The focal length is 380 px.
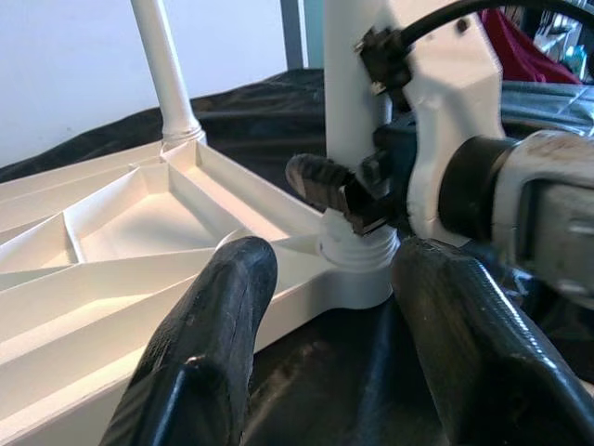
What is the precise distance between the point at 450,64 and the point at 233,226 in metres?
0.193

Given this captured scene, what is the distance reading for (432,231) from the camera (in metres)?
0.174

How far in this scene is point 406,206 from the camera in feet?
0.601

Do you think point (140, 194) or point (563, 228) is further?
point (140, 194)

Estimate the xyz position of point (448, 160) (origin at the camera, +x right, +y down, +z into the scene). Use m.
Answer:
(0.065, -0.027, 0.166)

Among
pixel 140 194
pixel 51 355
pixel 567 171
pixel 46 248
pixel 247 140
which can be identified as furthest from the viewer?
pixel 247 140

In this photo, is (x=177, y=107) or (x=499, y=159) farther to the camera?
(x=177, y=107)

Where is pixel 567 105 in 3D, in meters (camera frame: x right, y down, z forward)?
(0.375, -0.164, 0.530)

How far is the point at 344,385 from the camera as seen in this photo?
18.5 cm

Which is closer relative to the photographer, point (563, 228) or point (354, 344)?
point (563, 228)

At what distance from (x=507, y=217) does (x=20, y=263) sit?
0.986 ft

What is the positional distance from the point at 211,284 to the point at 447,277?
45 millimetres

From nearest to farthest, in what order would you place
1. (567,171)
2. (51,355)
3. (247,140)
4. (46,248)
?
1. (567,171)
2. (51,355)
3. (46,248)
4. (247,140)

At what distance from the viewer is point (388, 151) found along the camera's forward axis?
185 mm

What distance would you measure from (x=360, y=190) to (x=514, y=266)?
79mm

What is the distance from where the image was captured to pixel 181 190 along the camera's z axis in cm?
36.7

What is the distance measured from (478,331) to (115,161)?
40.3cm

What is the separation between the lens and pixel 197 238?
1.018 ft

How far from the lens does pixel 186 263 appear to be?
0.781 feet

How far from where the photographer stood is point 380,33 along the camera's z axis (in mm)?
154

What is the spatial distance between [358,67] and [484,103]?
0.058 meters

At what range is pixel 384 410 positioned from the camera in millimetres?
173

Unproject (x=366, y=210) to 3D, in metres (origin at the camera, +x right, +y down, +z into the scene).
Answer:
(0.035, -0.006, 0.200)
